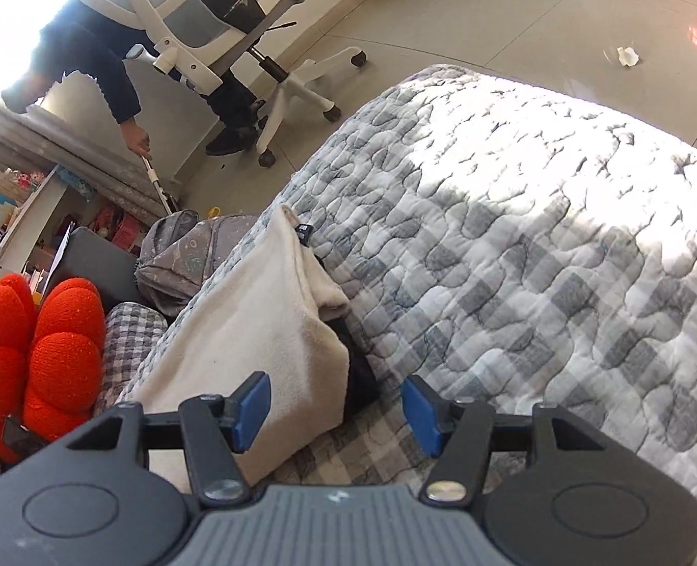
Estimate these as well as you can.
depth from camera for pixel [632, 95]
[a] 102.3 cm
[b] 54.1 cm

[b]

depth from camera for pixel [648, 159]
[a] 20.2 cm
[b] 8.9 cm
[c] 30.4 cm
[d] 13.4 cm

[d]

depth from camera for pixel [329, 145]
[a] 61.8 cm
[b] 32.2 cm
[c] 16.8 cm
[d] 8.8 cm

[b]

